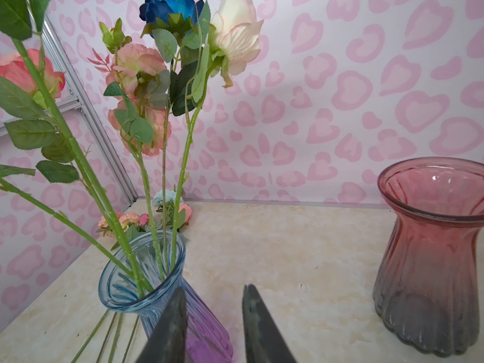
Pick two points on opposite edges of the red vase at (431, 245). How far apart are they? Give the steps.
Actual size ≈ 22.3 cm
Edge pixels: (400, 338), (461, 159)
Size in pixels = sqrt((461 - 400)^2 + (338 - 159)^2) = 189 px
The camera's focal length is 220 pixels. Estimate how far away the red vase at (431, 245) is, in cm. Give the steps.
Distance = focal length * actual size / size in pixels = 220 * 22.3 / 189 = 26.0 cm
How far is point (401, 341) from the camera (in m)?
0.297
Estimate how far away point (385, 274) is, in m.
0.293
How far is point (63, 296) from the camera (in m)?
0.565
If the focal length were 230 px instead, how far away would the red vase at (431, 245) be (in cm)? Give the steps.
Distance = focal length * actual size / size in pixels = 230 * 22.3 / 189 = 27.1 cm
